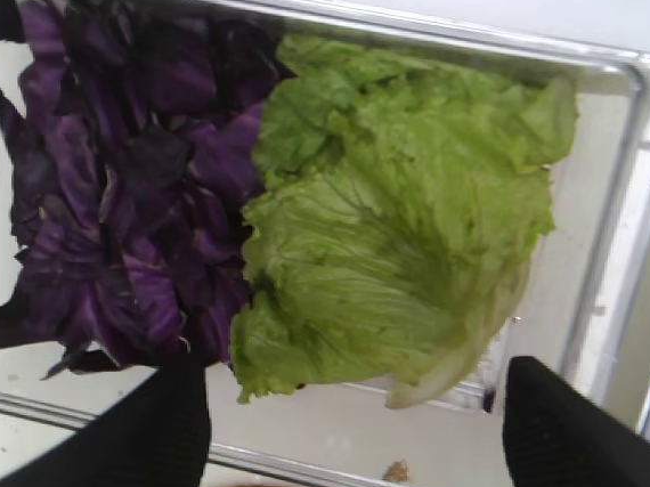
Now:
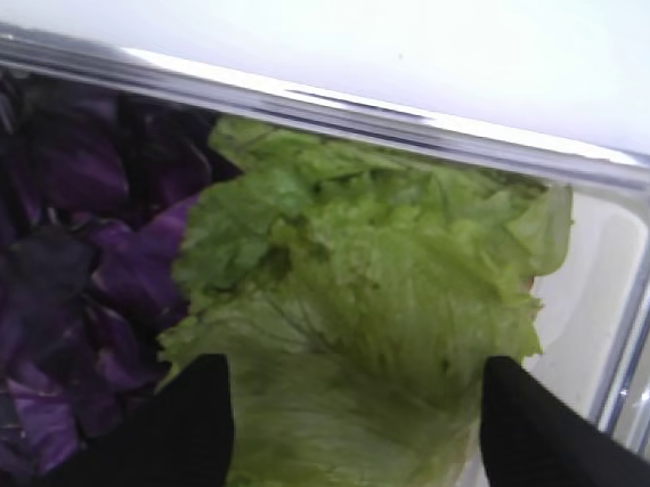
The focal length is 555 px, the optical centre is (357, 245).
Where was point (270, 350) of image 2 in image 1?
[328, 223]
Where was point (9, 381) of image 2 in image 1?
[124, 256]
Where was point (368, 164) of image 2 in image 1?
[404, 66]
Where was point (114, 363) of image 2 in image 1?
[205, 239]
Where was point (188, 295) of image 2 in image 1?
[264, 177]
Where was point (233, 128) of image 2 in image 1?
[295, 41]
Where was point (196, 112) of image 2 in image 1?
[266, 27]
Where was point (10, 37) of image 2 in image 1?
out of view
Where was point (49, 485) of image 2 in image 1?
on the gripper
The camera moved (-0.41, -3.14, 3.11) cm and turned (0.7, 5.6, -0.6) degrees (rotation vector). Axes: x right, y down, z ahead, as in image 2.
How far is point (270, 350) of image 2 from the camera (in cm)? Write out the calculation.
Match in image 1: (328, 223)
Lens distortion: small
Without the rotation = (328, 223) rotated by (-0.7, -5.6, 0.6) degrees = (273, 229)
Shift in y = 229 - 350 = -121 px
Pixels from centre = 229 - 245 = -16 px
Depth = (focal length × move down - pixels from centre × move ahead) / shift = (555 × (-3.14) - (-16) × 3.11) / (-121) = (-1742.7 - (-49.76)) / (-121) = -1692.94 / (-121) = 14.0 cm
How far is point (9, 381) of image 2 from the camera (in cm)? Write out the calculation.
Match in image 1: (124, 256)
Lens distortion: small
Without the rotation = (124, 256) rotated by (-0.7, -5.6, 0.6) degrees = (57, 261)
Shift in y = 261 - 381 = -120 px
Pixels from centre = 261 - 245 = 16 px
Depth = (focal length × move down - pixels from centre × move ahead) / shift = (555 × (-3.14) - 16 × 3.11) / (-120) = (-1742.7 - 49.76) / (-120) = -1792.46 / (-120) = 14.9 cm
